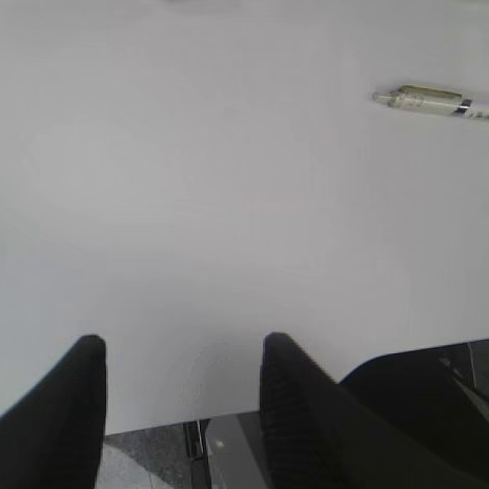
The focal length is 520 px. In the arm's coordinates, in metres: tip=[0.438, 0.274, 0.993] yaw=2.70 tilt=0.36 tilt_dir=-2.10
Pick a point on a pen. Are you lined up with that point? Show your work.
Pen: pixel (416, 99)
Spot straight below the gripper: (169, 280)
Error right in the image ≈ 0.161 m
Error up in the image ≈ 0.121 m
Image right, in the arm's axes = (cos(yaw), sin(yaw)) = (cos(2.70), sin(2.70)) = (-0.904, 0.427)
Image up, in the arm's axes = (-sin(yaw), cos(yaw)) = (-0.427, -0.904)
Move = error right · image right + error up · image up = 0.161 · (-0.904, 0.427) + 0.121 · (-0.427, -0.904) = (-0.197, -0.041) m
Target = tip + move = (0.438, 0.274) + (-0.197, -0.041) = (0.241, 0.233) m
Length of the move = √((-0.197)² + (-0.041)²) = 0.201 m
Lined up (within 0.02 m)? 0.201 ≥ 0.02, so no
